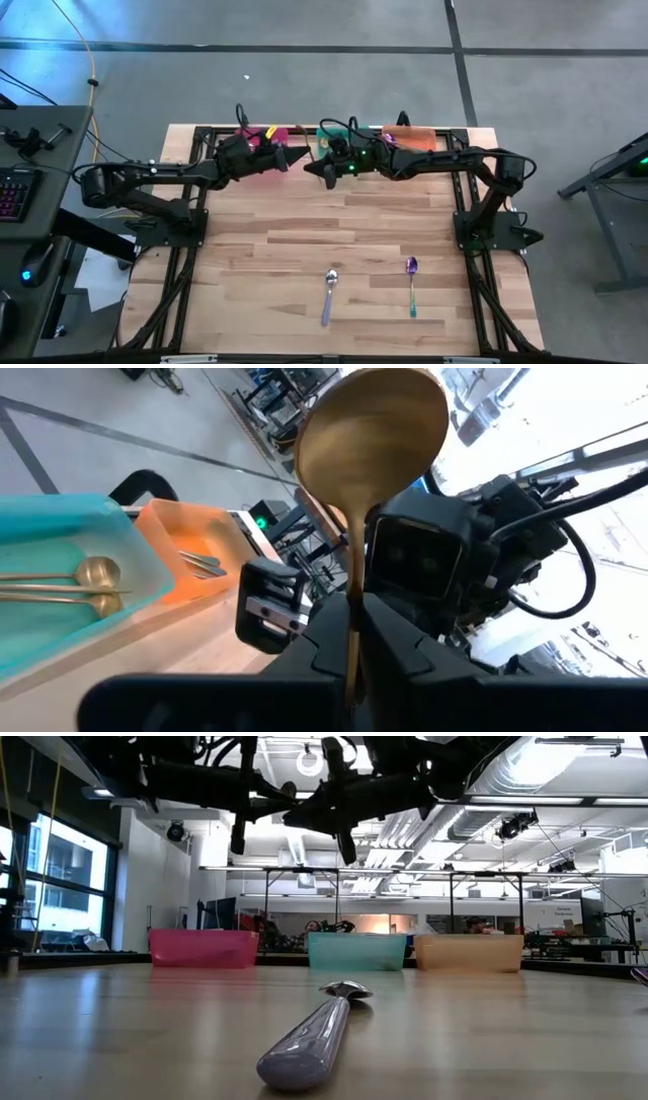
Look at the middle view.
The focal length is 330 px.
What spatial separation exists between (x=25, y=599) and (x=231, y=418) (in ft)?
16.214

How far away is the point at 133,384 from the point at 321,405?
360.1cm

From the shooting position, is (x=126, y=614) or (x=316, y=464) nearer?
(x=316, y=464)

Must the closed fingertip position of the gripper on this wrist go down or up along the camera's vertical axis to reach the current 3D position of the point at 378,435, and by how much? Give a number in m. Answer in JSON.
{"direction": "up", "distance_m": 0.054}

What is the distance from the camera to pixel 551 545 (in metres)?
0.203

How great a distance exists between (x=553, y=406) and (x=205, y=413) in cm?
383.5

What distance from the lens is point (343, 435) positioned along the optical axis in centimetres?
9.6

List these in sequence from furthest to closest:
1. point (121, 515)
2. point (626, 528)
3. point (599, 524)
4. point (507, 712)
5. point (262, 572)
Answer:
point (599, 524) → point (626, 528) → point (121, 515) → point (262, 572) → point (507, 712)

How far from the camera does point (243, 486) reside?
361.5 centimetres

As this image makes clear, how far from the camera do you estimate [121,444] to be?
7.188 ft

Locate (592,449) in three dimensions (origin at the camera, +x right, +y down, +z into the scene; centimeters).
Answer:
(177.3, -69.2, 216.4)

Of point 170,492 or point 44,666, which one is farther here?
point 170,492

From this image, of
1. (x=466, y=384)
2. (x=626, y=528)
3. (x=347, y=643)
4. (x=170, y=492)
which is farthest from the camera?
(x=466, y=384)

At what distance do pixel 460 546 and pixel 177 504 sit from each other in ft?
1.331

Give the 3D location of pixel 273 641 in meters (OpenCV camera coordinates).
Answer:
(-0.035, 0.058, 0.214)

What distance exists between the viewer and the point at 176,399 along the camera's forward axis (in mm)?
3561

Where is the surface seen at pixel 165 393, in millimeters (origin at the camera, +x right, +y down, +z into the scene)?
(-1671, -1672, 3388)

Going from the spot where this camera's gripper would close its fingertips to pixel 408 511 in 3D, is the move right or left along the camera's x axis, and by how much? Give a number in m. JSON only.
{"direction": "right", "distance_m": 0.034}

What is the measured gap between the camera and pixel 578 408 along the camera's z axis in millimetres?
3036

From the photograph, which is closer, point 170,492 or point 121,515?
point 121,515

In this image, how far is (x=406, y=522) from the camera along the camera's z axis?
171mm

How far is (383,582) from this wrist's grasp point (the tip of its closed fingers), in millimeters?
88

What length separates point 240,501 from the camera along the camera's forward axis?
327.7cm

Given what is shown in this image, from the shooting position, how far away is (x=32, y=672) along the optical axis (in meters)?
0.258

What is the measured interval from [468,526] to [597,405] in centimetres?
377.6

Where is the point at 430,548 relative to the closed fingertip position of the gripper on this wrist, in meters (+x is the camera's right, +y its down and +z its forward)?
(0.044, -0.021, 0.063)

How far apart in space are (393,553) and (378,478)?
0.088m
